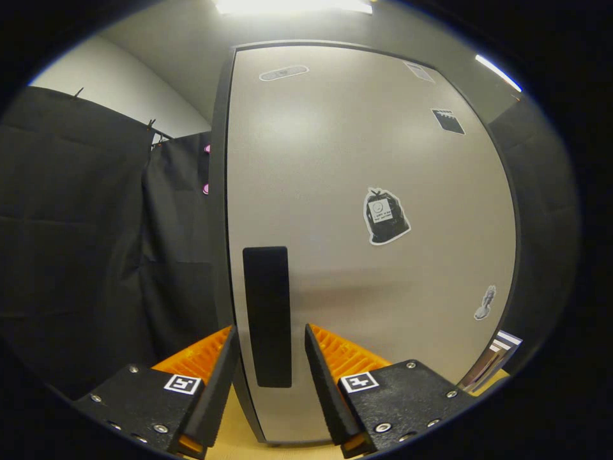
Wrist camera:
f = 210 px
Input: If I'm looking through this camera, how far away is the point at (167, 231)?
(A) 79.1 inches
(B) 7.4 inches
(C) 36.0 inches
(D) 16.4 inches
Output: C
Input: how far away is the point at (173, 286) from the camera in this shot
(A) 54.6 inches
(B) 147.9 inches
(C) 89.9 inches
(D) 33.2 inches
Output: D
Input: what is distance of the point at (152, 153) to the camera
(A) 81.8 inches
(B) 42.8 inches
(C) 11.7 inches
(D) 22.4 inches
Output: B
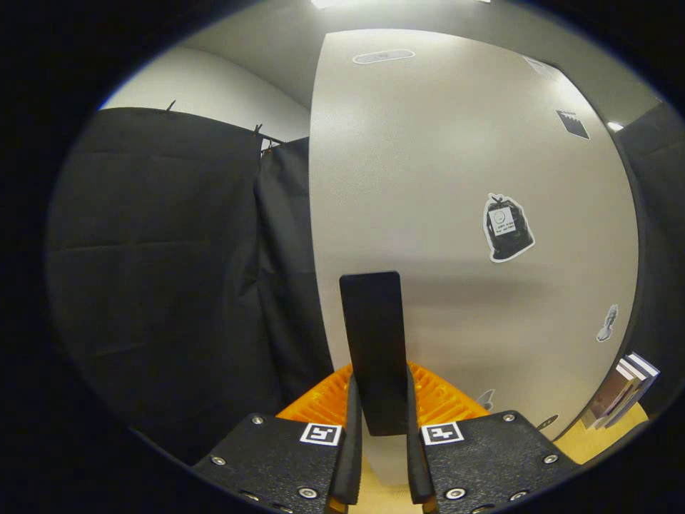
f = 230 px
Input: If I'm looking through this camera, how far away is the point at (280, 391)?
(A) 77.2 inches
(B) 40.1 inches
(C) 20.9 inches
Output: B
Input: how far away is the point at (270, 126) from the camera in this shot
(A) 111.1 inches
(B) 70.6 inches
Output: B
Input: what is distance of the point at (194, 214) to the camera
(A) 70.7 inches
(B) 133.4 inches
(C) 251.8 inches
(D) 37.4 inches
Output: D
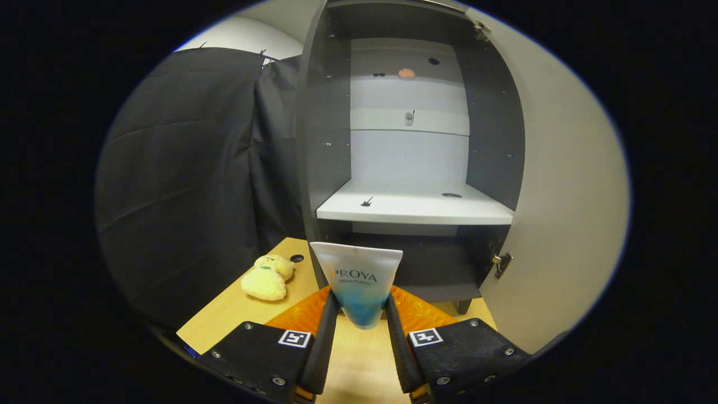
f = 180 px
Input: If I'm looking through this camera, how far away is the point at (465, 113)?
(A) 5.2 inches
(B) 16.1 inches
(C) 9.1 inches
(D) 2.9 inches
Output: B
Input: how far away is the point at (302, 317) from the camera in this shot
(A) 6.5 inches
(B) 1.8 inches
(C) 3.4 inches
Output: C
Input: what is distance of the point at (337, 145) to the camera
(A) 70.0 inches
(B) 32.0 inches
(C) 152.8 inches
(D) 14.7 inches
Output: D
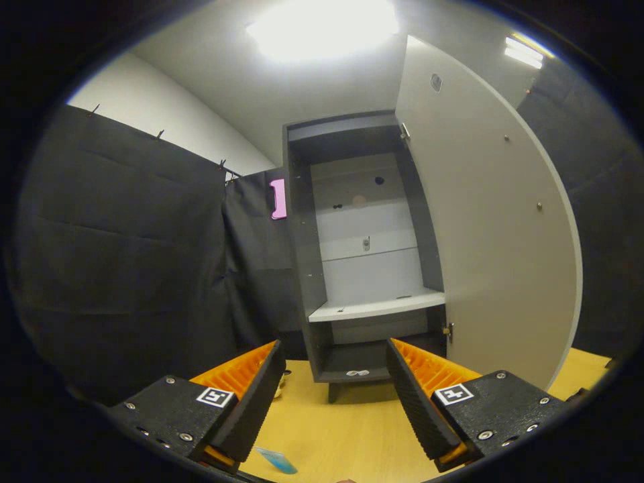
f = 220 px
Input: If I'm looking through this camera, how far away is the point at (363, 155)?
(A) 295.8 inches
(B) 68.0 inches
(C) 141.8 inches
(D) 32.6 inches
Output: D
Input: how far away is the point at (393, 402) from the camera in this shot
(A) 56.9 inches
(B) 15.8 inches
(C) 107.9 inches
(D) 30.0 inches
Output: B
Input: what is distance of the point at (264, 199) to the camera
(A) 105.7 inches
(B) 54.6 inches
Output: B
